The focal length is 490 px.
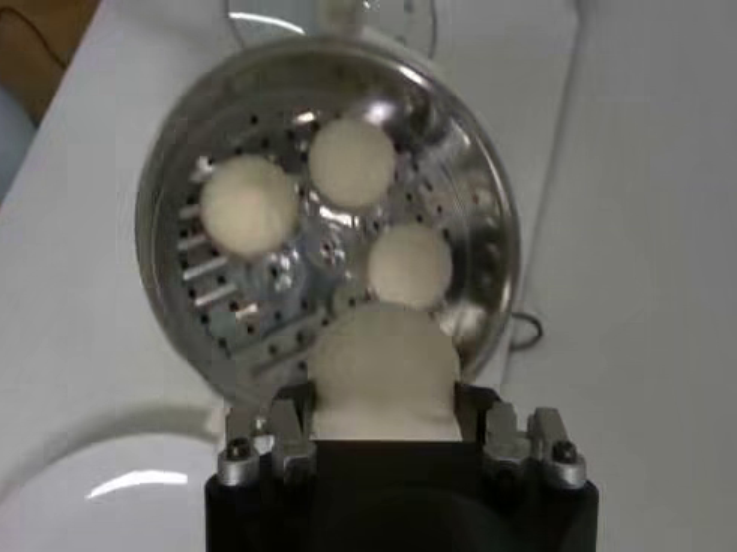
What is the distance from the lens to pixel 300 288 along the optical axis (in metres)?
0.412

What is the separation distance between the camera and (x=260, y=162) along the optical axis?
1.235 feet

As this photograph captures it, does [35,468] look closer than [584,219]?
Yes

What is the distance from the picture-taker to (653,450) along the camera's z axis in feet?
1.396

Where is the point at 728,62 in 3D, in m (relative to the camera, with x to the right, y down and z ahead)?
(0.362, -0.215, 0.497)

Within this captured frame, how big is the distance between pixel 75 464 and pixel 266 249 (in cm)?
27.8

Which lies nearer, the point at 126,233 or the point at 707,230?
the point at 707,230

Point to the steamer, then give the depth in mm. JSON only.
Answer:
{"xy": [476, 270], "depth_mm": 426}

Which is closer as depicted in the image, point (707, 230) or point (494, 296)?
point (494, 296)

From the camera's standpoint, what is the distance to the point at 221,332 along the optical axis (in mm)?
385

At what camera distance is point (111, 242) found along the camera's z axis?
0.502 m

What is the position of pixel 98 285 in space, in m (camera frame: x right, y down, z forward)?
(-0.275, 0.010, 0.492)

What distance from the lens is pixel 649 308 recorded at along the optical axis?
0.482 metres

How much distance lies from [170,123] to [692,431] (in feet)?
1.526

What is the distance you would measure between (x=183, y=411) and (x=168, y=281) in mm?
218

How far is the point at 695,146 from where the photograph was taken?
19.62 inches

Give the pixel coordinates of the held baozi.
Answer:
[385,369]

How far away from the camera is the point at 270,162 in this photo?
418 millimetres

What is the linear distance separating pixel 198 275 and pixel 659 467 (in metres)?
0.415
